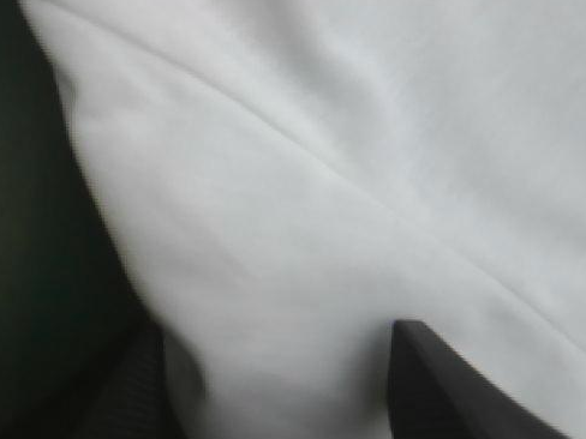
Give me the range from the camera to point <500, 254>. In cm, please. Roughly 13.8 cm.
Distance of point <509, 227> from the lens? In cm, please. Roughly 14.0 cm.
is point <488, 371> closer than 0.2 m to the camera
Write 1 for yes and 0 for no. 1
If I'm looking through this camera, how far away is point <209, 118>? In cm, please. About 11.0 cm from the camera.
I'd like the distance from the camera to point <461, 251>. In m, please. It's about 0.129 m away.
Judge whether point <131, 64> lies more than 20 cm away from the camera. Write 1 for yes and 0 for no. 0
